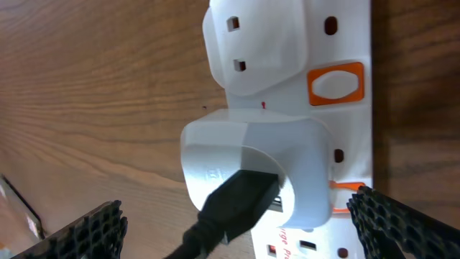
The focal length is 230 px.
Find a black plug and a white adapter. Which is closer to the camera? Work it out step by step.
Black plug: pixel (237, 204), depth ~ 6.8 cm
White adapter: pixel (288, 46), depth ~ 9.6 cm
Compare the depths: 6.8 < 9.6
Closer to the camera: black plug
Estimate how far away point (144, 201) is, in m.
0.249
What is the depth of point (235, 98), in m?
0.117
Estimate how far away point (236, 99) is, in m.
0.118
